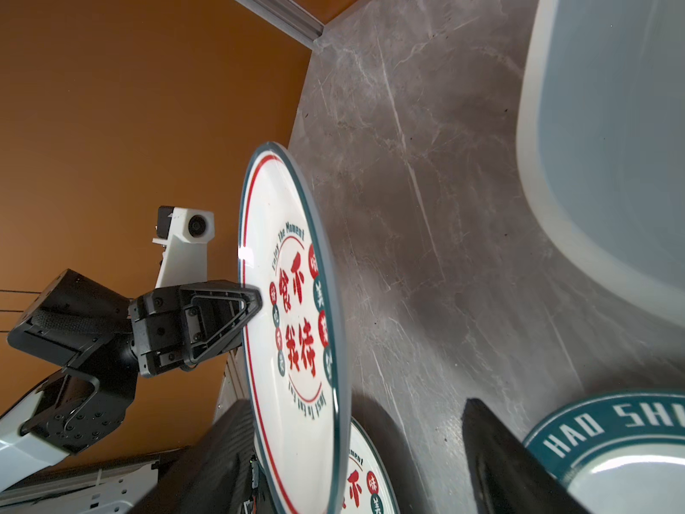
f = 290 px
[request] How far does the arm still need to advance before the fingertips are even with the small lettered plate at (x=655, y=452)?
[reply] 1.8 cm
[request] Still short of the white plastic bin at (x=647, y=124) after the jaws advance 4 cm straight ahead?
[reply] yes
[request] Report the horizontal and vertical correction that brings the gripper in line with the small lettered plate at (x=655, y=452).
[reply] 14.3 cm to the right, 5.4 cm down
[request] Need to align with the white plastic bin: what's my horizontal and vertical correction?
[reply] 15.8 cm to the right, 7.4 cm up
